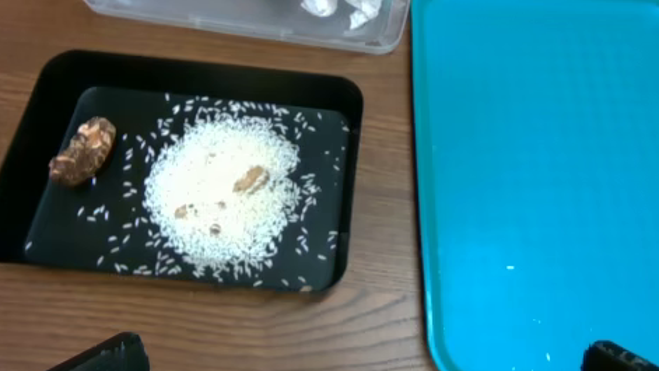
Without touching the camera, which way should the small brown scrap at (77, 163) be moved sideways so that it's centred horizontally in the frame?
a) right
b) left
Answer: a)
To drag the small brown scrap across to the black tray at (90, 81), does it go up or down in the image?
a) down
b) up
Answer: b)
